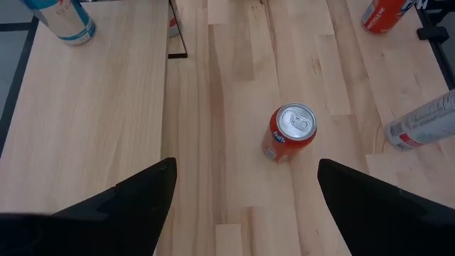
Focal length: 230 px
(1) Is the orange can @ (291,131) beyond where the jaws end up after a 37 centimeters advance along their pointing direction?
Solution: No
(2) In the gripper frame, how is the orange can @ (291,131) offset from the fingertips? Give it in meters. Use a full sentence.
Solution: Using the gripper's own axes, the move from the fingertips to the orange can @ (291,131) is 0.073 meters right, 0.051 meters down and 0.192 meters forward.
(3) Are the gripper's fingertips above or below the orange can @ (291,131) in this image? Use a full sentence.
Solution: In the image, the gripper's fingertips are below the orange can @ (291,131).
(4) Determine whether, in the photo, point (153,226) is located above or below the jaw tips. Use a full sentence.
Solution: In the photo, point (153,226) is below the jaw tips.
